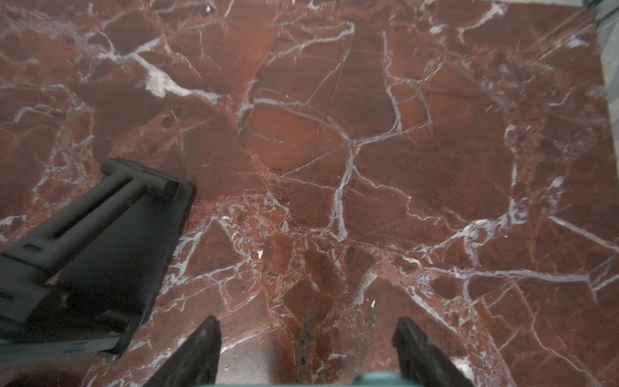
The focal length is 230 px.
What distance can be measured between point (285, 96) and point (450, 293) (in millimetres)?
218

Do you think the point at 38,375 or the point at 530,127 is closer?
the point at 38,375

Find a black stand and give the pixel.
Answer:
[91,244]

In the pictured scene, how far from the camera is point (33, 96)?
7.55 inches

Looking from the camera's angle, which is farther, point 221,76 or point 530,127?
point 530,127

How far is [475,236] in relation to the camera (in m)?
0.21

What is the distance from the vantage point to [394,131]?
0.22 metres

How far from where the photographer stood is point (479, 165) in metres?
0.22

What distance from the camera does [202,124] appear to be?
7.92 inches

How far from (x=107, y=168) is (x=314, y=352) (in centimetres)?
20.4

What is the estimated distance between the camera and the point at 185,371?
0.07m

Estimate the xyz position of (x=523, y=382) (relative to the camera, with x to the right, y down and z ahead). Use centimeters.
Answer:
(18.1, 14.9, 19.7)

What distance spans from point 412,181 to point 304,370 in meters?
0.17

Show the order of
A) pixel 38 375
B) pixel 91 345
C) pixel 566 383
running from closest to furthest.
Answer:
pixel 91 345 < pixel 38 375 < pixel 566 383

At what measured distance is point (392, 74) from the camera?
223mm

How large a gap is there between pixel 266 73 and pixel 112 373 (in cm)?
25.9

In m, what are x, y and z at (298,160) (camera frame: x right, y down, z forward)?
(-0.010, -0.027, 0.204)

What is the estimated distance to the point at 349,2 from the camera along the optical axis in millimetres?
229
